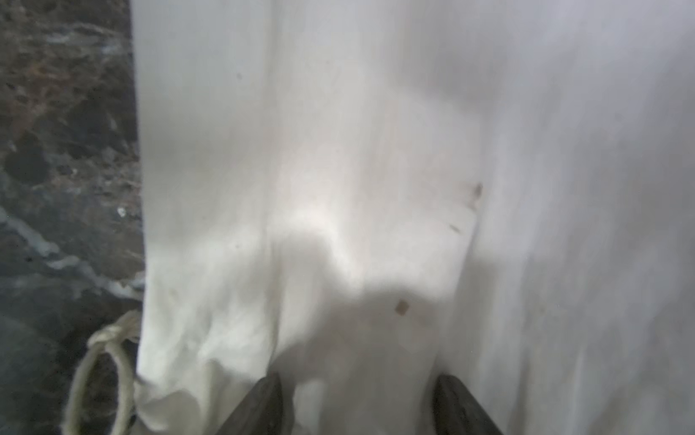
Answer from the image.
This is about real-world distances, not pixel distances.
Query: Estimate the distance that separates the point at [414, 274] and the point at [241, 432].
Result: 6.1 cm
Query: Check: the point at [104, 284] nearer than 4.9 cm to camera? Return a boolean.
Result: false
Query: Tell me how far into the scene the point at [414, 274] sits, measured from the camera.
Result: 9.2 cm
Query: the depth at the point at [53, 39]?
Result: 10.9 cm
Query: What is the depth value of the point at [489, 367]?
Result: 9.1 cm
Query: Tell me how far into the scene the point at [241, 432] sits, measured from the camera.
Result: 6.7 cm
